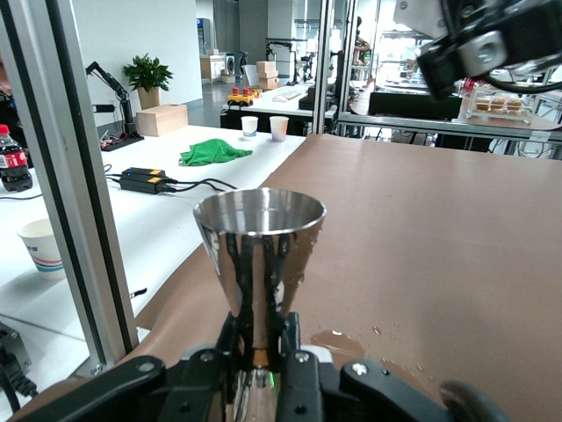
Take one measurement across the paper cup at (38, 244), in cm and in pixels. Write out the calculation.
True span ≈ 9.3 cm
Endpoints: (32, 222), (49, 280)
Apparent span = √((49 − 32)² + (280 − 222)²) = 60 px
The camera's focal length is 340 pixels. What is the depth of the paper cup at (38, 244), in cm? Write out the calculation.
Distance from the camera = focal length × true span / apparent span = 340 × 9.3 / 60 = 52.7 cm
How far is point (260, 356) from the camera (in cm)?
13.9
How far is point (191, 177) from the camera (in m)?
0.967
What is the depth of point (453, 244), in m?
0.662
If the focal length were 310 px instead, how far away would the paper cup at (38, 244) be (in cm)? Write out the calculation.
Distance from the camera = focal length × true span / apparent span = 310 × 9.3 / 60 = 48.0 cm
